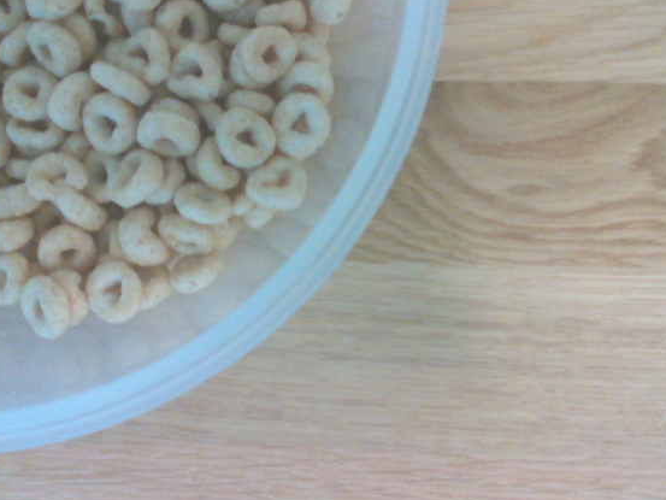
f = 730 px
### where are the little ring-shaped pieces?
they're inside a round, see-through plastic container on a wooden surface.

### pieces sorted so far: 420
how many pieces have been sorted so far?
420 pieces

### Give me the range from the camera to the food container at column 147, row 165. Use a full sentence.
The image puts the food container at column 147, row 165 at a depth of 15.5 cm.

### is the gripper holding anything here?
no, no gripper in view

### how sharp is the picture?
a bit soft and grainy

